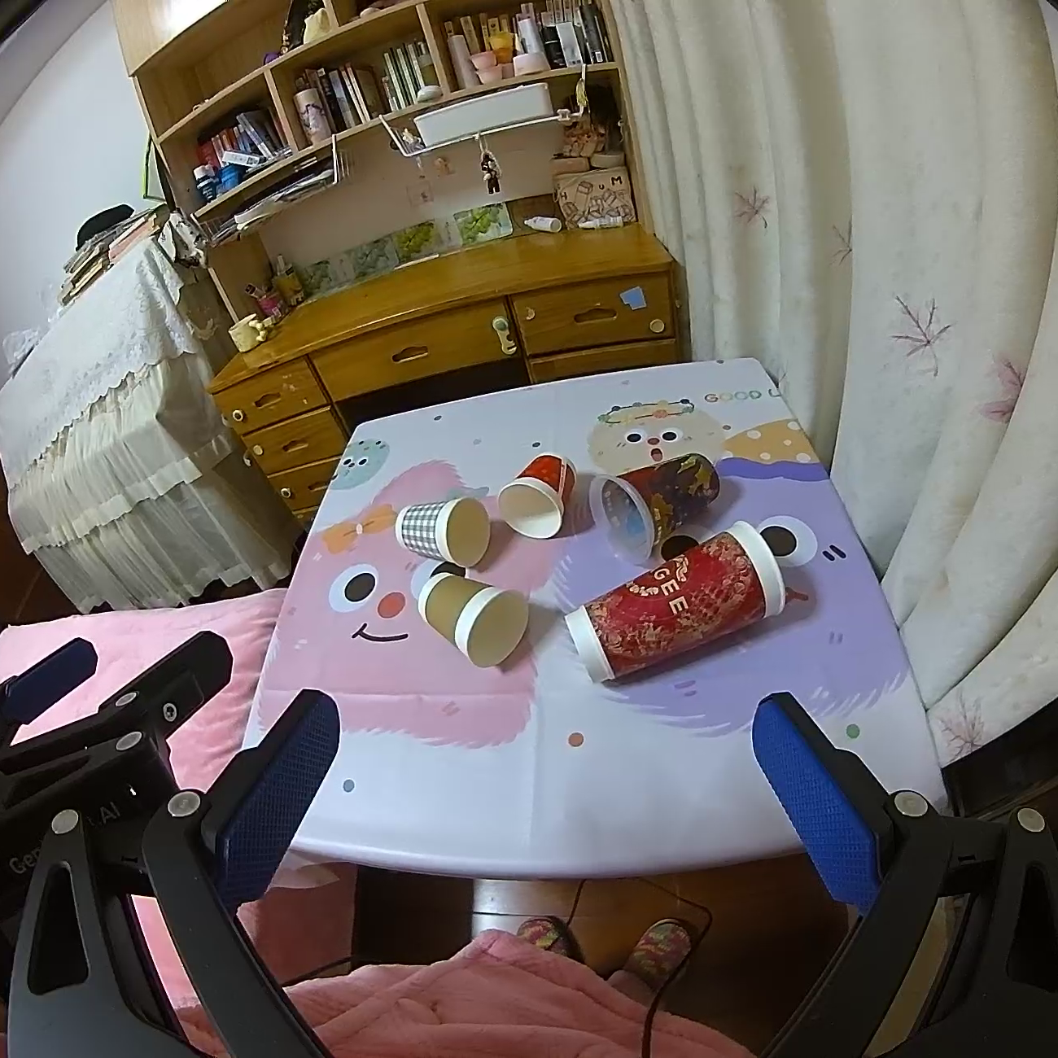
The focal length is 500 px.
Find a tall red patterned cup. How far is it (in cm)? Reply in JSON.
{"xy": [726, 582], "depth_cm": 42.7}
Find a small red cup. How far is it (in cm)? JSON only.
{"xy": [531, 501], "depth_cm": 60.1}
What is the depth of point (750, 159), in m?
0.549
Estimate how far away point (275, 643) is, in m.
0.603
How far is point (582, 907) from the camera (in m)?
0.910
